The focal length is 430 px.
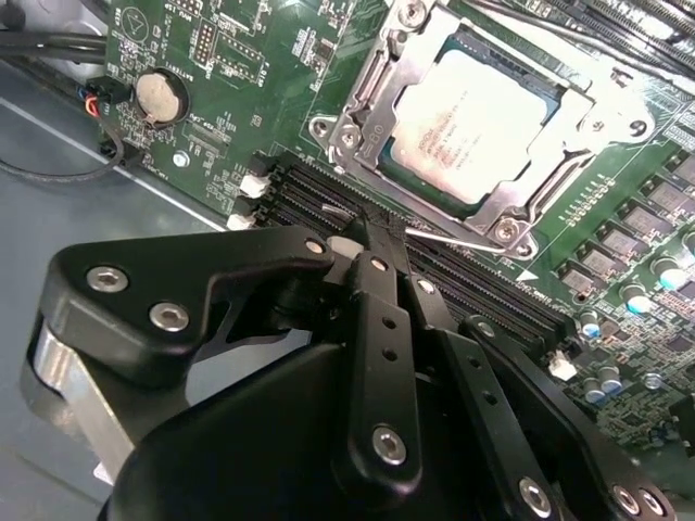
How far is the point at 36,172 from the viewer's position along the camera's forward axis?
0.18m

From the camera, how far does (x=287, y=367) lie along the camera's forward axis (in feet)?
0.25

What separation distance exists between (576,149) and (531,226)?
0.102ft

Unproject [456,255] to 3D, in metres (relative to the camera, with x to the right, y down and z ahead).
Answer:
(0.046, -0.001, 0.180)

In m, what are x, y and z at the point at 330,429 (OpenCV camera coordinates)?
(-0.002, 0.027, 0.069)

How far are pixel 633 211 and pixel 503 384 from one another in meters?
0.09

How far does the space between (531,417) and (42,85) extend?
10.17 inches

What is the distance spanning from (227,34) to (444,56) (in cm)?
8.2

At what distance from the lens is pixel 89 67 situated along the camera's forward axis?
0.20m

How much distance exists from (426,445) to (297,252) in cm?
5.2

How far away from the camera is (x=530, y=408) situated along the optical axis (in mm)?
99

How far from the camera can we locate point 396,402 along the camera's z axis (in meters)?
0.07

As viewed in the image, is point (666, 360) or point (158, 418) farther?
point (666, 360)

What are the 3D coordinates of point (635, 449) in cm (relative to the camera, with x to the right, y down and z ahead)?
(14.1, 9.3, 20.7)

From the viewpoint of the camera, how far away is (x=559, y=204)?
15.9 centimetres

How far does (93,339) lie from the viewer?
0.216ft

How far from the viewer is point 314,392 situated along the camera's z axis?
0.07m

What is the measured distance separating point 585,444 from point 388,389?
0.153ft

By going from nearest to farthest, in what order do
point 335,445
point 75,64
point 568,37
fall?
point 335,445 → point 568,37 → point 75,64

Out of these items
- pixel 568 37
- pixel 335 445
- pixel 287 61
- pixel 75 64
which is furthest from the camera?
pixel 75 64

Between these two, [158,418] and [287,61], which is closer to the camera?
[158,418]

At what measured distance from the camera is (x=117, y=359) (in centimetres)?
6.6

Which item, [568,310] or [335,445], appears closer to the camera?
[335,445]
